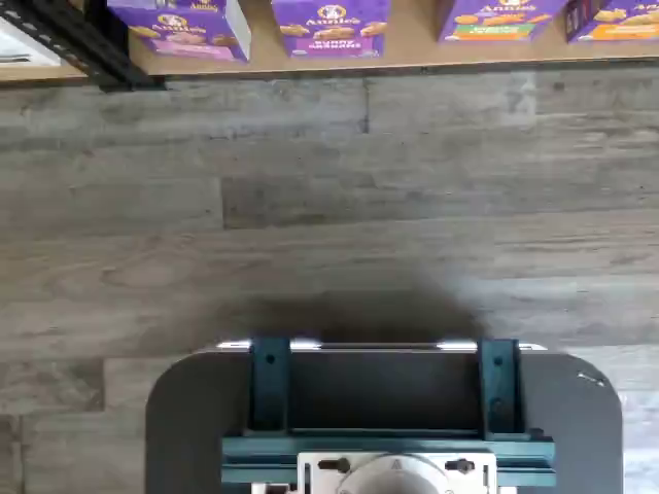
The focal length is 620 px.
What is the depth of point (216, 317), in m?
0.992
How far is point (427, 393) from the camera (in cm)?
64.5
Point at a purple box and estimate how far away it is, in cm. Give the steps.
Location: (179, 28)
Endpoints: (131, 30), (249, 30)
Size in the image = 249 - 131 = 118 px
True size ≈ 15.6 cm
Depth = focal length × true size / size in the image = 620 × 15.6 / 118 = 82.0 cm
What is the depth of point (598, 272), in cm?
97.7
